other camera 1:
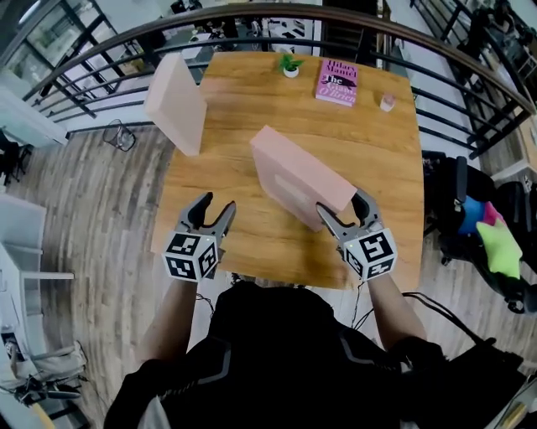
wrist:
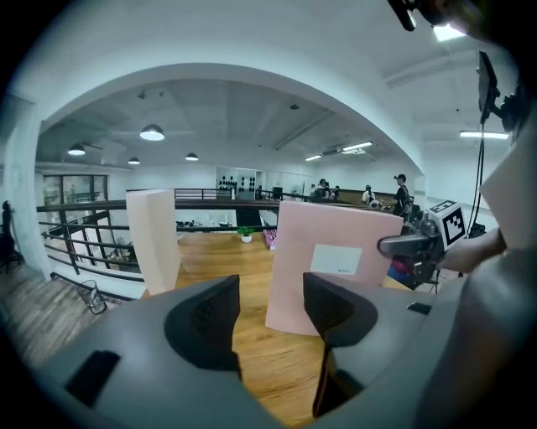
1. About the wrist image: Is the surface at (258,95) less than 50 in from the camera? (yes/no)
no
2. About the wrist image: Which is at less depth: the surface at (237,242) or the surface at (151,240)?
surface at (151,240)
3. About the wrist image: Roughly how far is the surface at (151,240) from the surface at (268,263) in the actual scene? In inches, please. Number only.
18.0
